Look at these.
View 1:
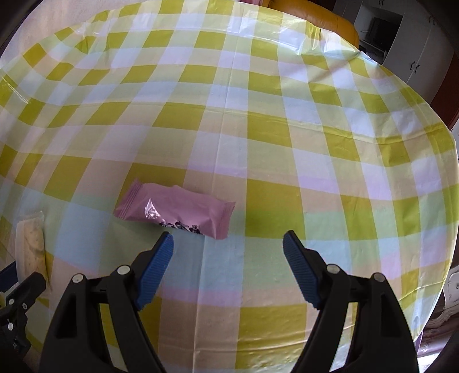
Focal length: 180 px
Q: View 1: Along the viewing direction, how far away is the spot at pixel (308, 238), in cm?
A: ~14 cm
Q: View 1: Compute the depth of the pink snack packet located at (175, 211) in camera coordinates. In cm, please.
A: ~12 cm
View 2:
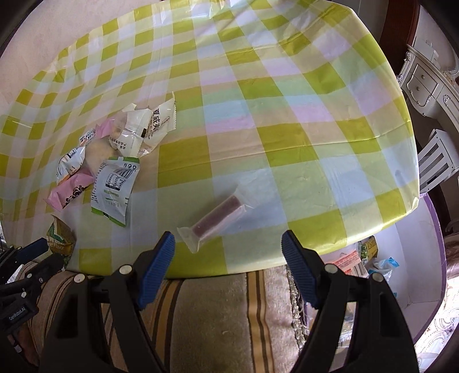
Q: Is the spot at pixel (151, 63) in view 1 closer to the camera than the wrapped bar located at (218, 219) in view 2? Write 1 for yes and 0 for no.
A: 0
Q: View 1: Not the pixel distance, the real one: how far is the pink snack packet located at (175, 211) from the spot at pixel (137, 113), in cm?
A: ~16 cm
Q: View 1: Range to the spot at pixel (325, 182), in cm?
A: ~18 cm
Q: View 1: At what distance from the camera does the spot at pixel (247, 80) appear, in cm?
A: ~25 cm
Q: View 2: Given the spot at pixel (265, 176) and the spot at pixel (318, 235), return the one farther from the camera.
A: the spot at pixel (265, 176)
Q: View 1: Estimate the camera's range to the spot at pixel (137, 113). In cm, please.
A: ~19 cm
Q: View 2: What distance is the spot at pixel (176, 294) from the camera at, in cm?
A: ~12 cm
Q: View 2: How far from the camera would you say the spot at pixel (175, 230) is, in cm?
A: ~15 cm
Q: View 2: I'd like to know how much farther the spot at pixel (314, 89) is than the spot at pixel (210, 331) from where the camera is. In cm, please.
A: ~13 cm
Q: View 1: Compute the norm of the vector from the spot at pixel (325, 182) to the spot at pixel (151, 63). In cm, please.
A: ~35 cm
